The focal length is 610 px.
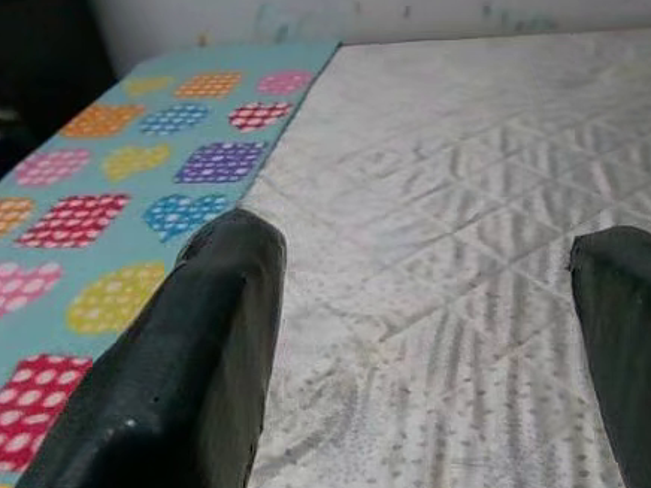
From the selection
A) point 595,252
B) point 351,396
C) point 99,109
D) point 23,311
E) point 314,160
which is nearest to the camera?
point 595,252

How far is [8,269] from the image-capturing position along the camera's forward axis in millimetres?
883

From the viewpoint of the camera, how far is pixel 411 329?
659 millimetres

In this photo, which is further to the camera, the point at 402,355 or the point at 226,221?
the point at 402,355

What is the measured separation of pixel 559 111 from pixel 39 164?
3.042ft

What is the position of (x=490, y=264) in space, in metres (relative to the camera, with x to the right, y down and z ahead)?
(0.198, 0.026, 0.721)

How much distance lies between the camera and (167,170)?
104.9cm

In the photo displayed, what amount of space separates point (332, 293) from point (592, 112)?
58.9cm

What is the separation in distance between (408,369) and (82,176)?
719 mm

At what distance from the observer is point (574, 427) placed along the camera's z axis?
0.526m

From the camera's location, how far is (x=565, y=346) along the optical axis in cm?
60.1

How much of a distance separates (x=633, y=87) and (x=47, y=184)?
1.044 meters

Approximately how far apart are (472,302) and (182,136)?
2.266ft

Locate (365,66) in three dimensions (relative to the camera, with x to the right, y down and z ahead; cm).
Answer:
(8.6, -39.1, 132.7)

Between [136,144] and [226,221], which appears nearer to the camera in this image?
[226,221]

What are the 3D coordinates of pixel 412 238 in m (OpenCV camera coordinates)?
(0.114, -0.007, 0.792)

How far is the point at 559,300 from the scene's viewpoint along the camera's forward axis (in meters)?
0.655

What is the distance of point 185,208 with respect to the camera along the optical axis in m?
0.942

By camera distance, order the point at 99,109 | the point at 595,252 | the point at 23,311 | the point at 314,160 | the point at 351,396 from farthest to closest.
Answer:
the point at 99,109 → the point at 314,160 → the point at 23,311 → the point at 351,396 → the point at 595,252

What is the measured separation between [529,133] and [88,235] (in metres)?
0.699

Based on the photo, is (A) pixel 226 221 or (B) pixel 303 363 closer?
(A) pixel 226 221

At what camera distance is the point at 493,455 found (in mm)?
518

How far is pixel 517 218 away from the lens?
0.786 metres
